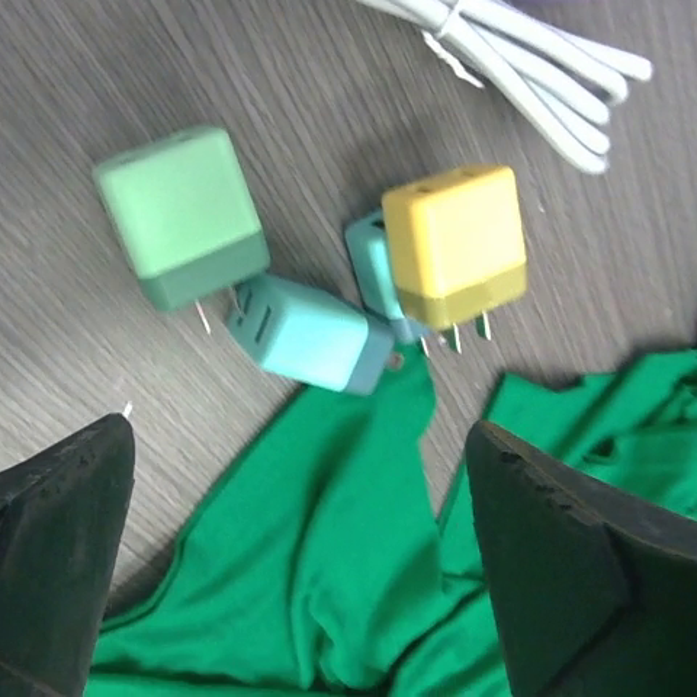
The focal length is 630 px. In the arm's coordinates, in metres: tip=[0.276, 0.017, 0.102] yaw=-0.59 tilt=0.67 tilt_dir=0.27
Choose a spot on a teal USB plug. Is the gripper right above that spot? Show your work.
Teal USB plug: at (305, 334)
Going straight down, the gripper lands at: (187, 320)
Error right in the picture ≈ 0.026 m
Error up in the picture ≈ 0.004 m
Picture right, in the arm's axes = (cos(yaw), sin(yaw)) = (cos(-0.59), sin(-0.59)) = (0.831, -0.556)
Picture up, in the arm's axes = (-sin(yaw), cos(yaw)) = (0.556, 0.831)
Move = error right * picture right + error up * picture up = 0.026 * (0.831, -0.556) + 0.004 * (0.556, 0.831) = (0.024, -0.011) m
Target = tip + move = (0.276, 0.017) + (0.024, -0.011) = (0.300, 0.006) m
Length of the move = sqrt(0.024^2 + (-0.011)^2) = 0.026 m
Lined up (within 0.02 m)? 0.026 >= 0.02, so no
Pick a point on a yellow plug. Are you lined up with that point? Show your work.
Yellow plug: at (450, 214)
Going straight down, the gripper lands at: (187, 320)
Error right in the picture ≈ 0.069 m
Error up in the picture ≈ 0.040 m
Picture right, in the arm's axes = (cos(yaw), sin(yaw)) = (cos(-0.59), sin(-0.59)) = (0.831, -0.556)
Picture up, in the arm's axes = (-sin(yaw), cos(yaw)) = (0.556, 0.831)
Move = error right * picture right + error up * picture up = 0.069 * (0.831, -0.556) + 0.040 * (0.556, 0.831) = (0.080, -0.005) m
Target = tip + move = (0.276, 0.017) + (0.080, -0.005) = (0.356, 0.012) m
Length of the move = sqrt(0.080^2 + (-0.005)^2) = 0.080 m
Lined up (within 0.02 m)? 0.080 >= 0.02, so no
